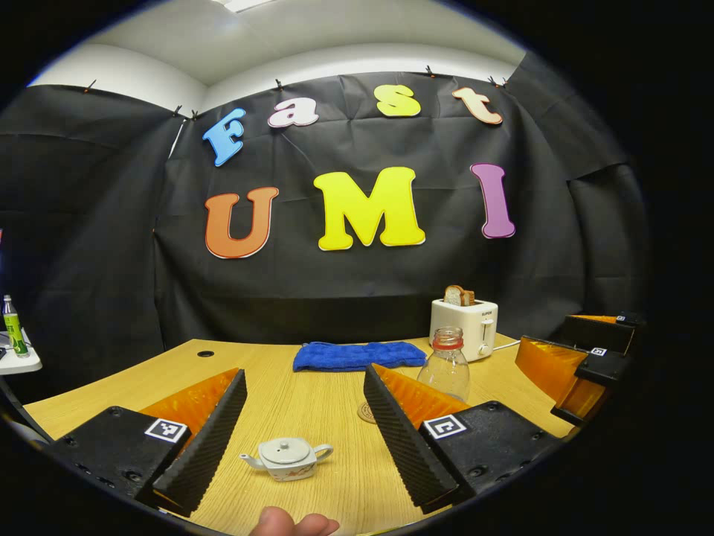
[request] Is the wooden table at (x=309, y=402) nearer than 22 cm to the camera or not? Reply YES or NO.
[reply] NO
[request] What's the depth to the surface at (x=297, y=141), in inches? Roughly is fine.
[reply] 31 in
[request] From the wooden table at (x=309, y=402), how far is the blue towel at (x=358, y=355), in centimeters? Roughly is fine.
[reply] 23 cm
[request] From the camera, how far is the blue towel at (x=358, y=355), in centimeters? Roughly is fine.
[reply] 59 cm
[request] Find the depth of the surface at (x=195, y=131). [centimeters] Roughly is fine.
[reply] 80 cm
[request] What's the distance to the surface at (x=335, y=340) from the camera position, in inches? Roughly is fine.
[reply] 29 in
